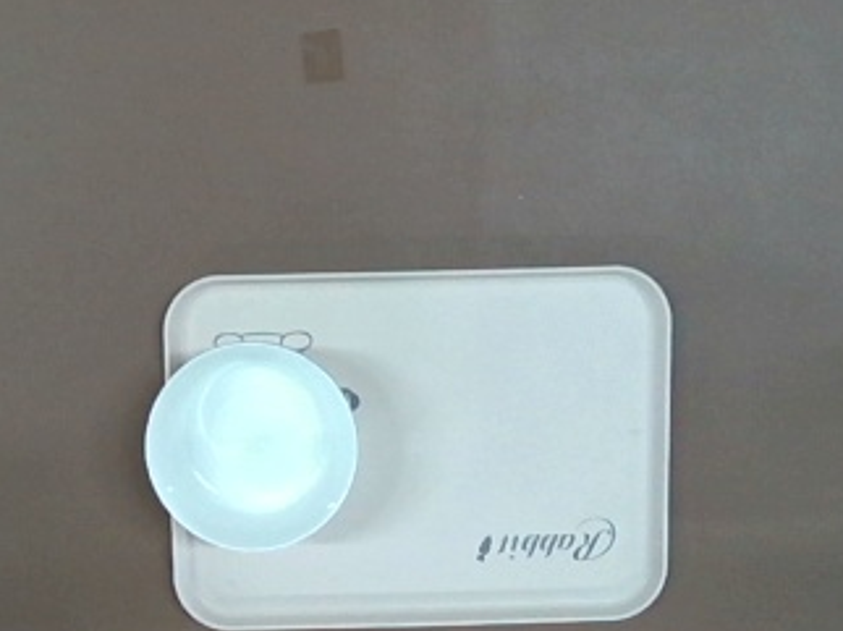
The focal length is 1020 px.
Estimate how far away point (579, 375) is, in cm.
62.0
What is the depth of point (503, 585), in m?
0.635
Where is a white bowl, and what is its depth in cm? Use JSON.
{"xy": [252, 451], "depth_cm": 60.9}
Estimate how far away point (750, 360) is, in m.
0.621
